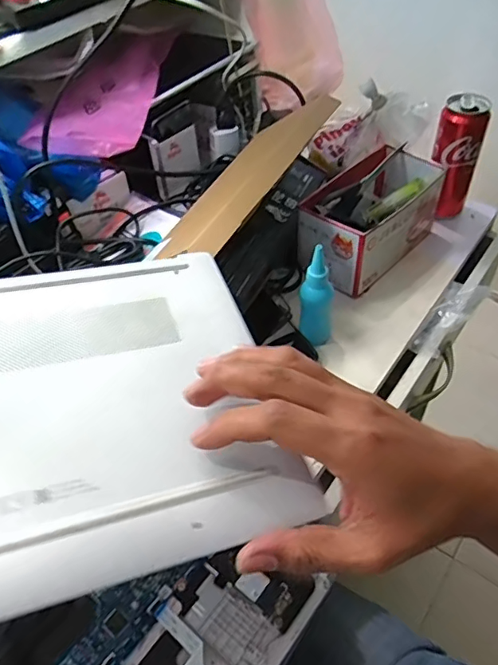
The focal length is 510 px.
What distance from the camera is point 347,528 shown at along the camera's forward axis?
0.855 feet

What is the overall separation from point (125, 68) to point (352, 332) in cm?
44.8

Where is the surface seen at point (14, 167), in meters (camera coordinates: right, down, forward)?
(-0.243, -0.171, 0.534)

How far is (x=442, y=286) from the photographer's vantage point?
0.622 meters

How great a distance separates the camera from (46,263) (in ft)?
1.887

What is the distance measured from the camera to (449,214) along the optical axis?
70.8 cm

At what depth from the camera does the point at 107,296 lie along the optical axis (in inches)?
14.60

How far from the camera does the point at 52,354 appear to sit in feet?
1.077

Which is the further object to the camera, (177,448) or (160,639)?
(160,639)

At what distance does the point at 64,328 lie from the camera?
0.346 meters

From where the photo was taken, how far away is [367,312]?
60.1 cm

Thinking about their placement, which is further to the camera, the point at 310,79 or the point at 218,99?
the point at 310,79

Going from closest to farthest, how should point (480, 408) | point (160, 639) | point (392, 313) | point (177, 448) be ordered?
point (177, 448) < point (160, 639) < point (392, 313) < point (480, 408)

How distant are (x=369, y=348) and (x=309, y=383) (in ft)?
1.042

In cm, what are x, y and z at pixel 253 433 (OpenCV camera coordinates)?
(0.2, 5.1, 25.8)

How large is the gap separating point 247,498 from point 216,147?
634 mm

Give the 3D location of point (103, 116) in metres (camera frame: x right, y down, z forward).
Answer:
(-0.167, -0.248, 0.596)

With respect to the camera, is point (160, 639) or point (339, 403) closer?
point (339, 403)

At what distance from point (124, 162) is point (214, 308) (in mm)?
400

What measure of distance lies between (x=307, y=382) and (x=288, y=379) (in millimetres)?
11

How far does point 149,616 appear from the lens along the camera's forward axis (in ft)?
1.244

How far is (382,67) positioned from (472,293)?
1.054 meters

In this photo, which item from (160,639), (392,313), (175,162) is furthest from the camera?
(175,162)
